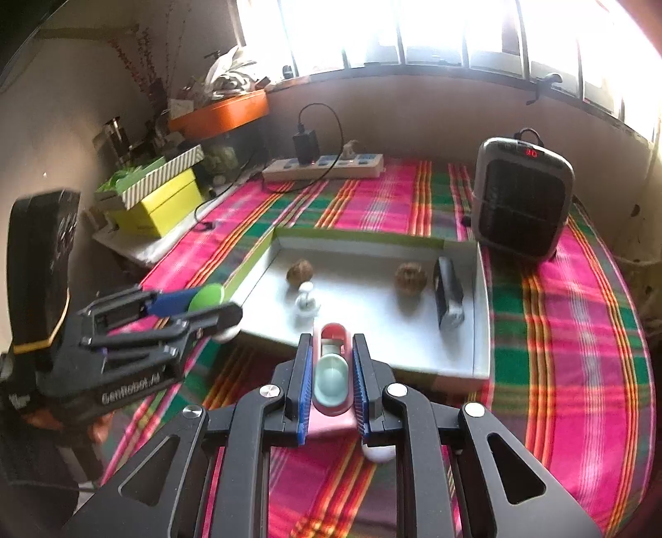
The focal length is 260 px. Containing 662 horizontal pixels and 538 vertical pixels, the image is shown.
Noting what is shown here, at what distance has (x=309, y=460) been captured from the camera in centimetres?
15.0

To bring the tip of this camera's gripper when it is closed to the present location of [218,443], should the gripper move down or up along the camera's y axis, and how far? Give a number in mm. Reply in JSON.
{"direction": "down", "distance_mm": 19}

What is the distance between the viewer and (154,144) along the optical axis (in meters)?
0.702

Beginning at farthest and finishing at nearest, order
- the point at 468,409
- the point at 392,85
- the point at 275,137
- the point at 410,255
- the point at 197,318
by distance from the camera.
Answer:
the point at 275,137 → the point at 392,85 → the point at 410,255 → the point at 197,318 → the point at 468,409

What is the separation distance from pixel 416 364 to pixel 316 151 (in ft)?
1.513

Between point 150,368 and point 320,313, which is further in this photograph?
point 320,313

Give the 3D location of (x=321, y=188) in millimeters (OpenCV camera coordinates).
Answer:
(-15, -163, 450)

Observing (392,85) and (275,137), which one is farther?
(275,137)

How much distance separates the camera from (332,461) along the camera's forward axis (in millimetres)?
148

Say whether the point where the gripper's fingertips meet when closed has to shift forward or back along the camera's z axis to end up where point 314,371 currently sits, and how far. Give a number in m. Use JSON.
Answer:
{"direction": "back", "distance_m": 0.025}

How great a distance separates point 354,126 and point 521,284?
504 millimetres

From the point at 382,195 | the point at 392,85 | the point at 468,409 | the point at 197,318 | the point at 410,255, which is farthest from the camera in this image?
the point at 392,85

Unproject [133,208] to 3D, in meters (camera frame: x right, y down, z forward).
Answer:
(-0.427, -0.151, 0.418)

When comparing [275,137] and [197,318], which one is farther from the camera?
[275,137]

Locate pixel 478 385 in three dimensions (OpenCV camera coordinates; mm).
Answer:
(106, 76, 146)

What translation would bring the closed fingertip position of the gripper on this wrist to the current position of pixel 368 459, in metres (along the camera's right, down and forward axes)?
(0.026, 0.092, 0.016)

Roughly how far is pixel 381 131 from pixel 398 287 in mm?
447

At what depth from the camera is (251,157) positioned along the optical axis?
0.611 m

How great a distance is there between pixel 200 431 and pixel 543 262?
35.6 cm

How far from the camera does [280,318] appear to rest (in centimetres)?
24.8

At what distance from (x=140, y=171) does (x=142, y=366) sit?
521 millimetres

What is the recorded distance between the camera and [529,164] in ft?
0.572

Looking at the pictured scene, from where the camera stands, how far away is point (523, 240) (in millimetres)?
220

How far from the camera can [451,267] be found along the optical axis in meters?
0.223

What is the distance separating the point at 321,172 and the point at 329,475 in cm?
48.1

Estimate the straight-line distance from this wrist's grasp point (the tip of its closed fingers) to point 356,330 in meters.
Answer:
0.099

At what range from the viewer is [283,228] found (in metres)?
0.305
